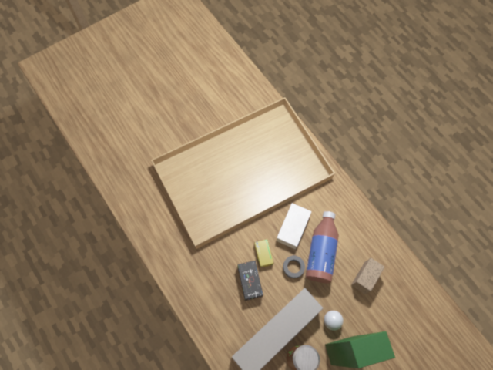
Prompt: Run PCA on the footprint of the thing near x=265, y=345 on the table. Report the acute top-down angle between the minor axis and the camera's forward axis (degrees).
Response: 42°

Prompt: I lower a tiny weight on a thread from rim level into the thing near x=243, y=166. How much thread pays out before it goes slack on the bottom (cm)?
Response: 3.1cm

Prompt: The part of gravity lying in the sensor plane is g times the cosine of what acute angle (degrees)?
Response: 69°

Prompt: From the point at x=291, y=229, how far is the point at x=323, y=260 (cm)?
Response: 10.9cm

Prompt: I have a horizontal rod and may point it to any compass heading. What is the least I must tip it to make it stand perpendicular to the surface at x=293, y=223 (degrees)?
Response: 90°

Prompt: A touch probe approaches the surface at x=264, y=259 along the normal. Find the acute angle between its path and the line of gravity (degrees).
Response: 0°

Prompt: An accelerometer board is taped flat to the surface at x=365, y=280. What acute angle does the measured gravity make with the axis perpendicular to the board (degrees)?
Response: 1°

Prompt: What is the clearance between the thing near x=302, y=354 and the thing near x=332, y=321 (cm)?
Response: 6.7cm

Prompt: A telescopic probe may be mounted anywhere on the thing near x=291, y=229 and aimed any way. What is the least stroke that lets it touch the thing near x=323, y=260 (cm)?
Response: 2.2cm

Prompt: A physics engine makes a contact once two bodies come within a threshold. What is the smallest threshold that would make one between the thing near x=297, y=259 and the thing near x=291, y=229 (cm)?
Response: 2.0cm

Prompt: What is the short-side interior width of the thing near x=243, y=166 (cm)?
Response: 24.5cm

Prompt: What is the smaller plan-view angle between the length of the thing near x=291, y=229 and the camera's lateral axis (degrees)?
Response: 66°

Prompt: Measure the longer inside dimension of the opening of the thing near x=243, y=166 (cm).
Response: 38.6cm

